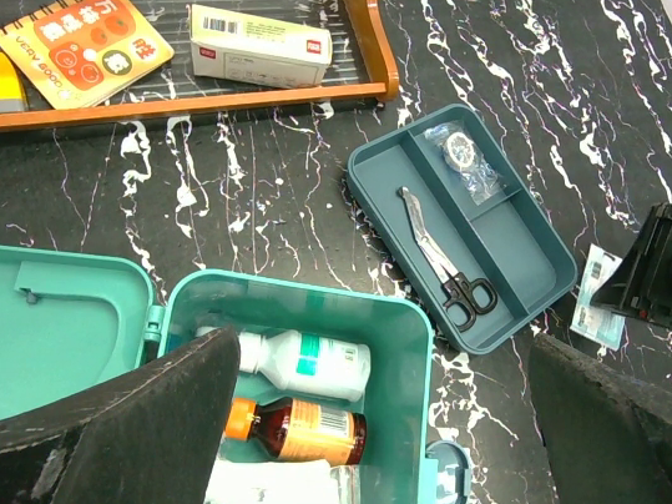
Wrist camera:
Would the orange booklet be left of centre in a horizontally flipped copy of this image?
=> no
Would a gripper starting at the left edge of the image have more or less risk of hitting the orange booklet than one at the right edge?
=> more
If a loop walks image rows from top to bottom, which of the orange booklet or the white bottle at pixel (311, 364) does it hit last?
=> the white bottle
